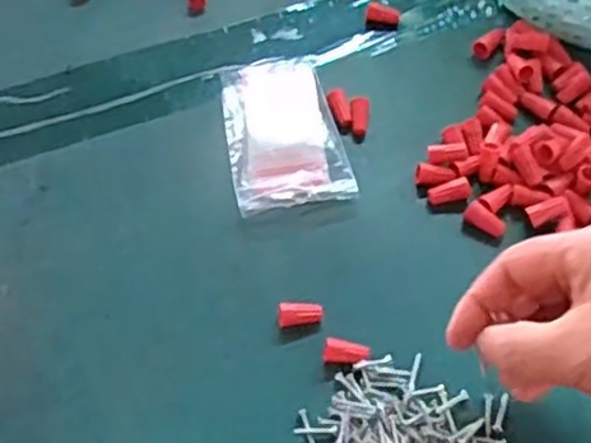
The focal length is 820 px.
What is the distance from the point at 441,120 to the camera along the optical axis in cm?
49.2

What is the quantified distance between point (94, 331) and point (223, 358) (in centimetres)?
6.9

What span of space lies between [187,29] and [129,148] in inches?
4.04

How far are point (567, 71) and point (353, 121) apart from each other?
0.446ft

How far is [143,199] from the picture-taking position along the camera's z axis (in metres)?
0.463

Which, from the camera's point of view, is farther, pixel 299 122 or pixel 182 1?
pixel 182 1

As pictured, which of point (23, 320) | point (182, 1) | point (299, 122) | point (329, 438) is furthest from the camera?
point (182, 1)

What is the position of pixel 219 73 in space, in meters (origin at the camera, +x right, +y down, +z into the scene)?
(-0.047, -0.093, 0.510)

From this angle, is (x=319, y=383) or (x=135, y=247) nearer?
(x=319, y=383)

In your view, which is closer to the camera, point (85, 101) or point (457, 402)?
point (457, 402)

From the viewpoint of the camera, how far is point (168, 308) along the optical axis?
42.8 centimetres

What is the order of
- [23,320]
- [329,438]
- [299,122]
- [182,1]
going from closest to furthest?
[329,438] → [23,320] → [299,122] → [182,1]

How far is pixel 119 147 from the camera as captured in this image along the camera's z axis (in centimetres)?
48.9

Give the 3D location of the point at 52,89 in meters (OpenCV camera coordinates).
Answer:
(-0.154, -0.084, 0.518)

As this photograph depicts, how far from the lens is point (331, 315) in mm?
426

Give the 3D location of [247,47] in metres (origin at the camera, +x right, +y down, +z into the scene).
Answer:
(-0.031, -0.113, 0.530)

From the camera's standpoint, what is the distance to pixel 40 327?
42.6 cm

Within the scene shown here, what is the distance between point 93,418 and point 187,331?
0.063 metres

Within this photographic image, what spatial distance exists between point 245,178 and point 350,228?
0.067 meters

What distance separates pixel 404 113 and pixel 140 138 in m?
0.160

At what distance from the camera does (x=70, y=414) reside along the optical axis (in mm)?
402

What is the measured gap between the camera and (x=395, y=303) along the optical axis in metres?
0.427

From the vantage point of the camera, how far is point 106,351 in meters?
0.417
